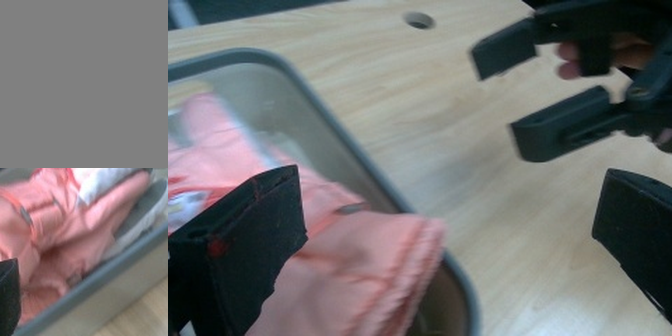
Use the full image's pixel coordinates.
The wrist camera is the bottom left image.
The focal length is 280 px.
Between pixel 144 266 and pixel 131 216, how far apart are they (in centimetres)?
4.5

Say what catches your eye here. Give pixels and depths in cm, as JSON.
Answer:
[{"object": "pink gloves", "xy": [73, 207], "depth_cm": 19.2}]

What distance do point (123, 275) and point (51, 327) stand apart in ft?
0.209

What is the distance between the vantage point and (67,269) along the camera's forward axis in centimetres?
19.7

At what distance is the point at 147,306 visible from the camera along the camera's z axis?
250mm

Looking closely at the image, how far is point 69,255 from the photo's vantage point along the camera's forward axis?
197 millimetres

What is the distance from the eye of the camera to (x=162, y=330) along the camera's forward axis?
9.19 inches

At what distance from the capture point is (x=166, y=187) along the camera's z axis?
0.248 m

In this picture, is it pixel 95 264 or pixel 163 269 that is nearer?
pixel 95 264

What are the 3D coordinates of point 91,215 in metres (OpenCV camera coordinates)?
(0.006, -0.026, 0.197)

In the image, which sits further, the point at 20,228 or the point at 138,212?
the point at 138,212

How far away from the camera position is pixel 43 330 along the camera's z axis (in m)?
0.177

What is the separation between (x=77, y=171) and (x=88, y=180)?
0.045ft

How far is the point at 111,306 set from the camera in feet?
0.747

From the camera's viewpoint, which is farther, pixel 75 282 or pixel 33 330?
pixel 75 282

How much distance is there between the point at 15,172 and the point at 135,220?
0.510 feet

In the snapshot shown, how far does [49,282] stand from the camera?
19.3 cm

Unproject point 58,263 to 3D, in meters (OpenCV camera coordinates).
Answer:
(-0.018, 0.008, 0.196)
